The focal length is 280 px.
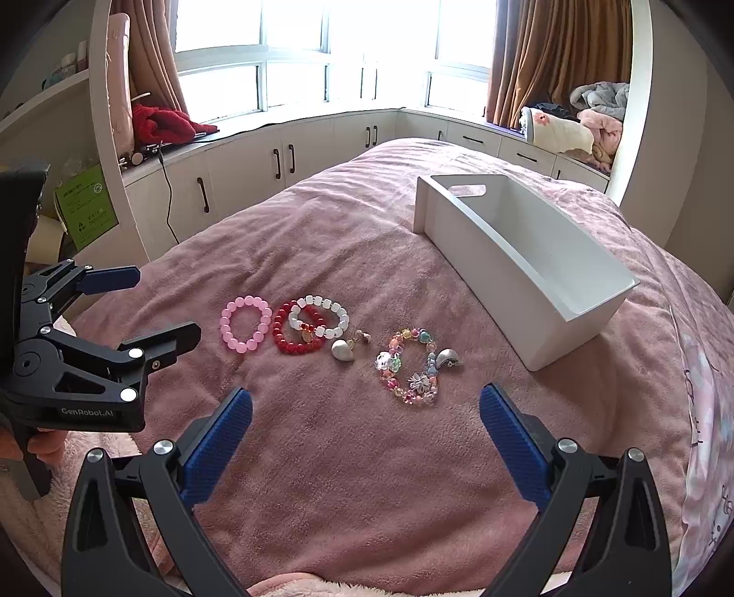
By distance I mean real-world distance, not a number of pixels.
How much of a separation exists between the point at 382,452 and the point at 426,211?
34.1 centimetres

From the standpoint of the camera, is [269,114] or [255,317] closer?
[255,317]

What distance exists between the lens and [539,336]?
0.23 m

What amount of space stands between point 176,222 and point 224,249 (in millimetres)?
549

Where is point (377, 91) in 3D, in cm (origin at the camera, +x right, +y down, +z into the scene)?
(9.6, -199.1, 206.9)

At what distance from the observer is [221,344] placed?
27.4 centimetres

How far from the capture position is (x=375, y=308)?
317 mm

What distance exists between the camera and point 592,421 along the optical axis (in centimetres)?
20.3

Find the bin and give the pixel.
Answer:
(527, 257)

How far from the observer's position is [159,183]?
60.2 centimetres

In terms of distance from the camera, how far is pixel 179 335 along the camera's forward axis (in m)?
0.13

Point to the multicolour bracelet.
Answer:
(408,367)

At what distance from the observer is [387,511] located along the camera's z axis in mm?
172

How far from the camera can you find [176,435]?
0.656 feet

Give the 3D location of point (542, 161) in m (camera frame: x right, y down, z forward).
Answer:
(1.052, -0.859, 1.287)

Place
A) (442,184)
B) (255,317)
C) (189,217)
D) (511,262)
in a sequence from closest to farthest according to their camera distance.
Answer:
(511,262) → (255,317) → (442,184) → (189,217)

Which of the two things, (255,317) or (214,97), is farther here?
(214,97)

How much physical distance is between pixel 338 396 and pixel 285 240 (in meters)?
0.25

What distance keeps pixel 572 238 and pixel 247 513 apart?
48.4 cm
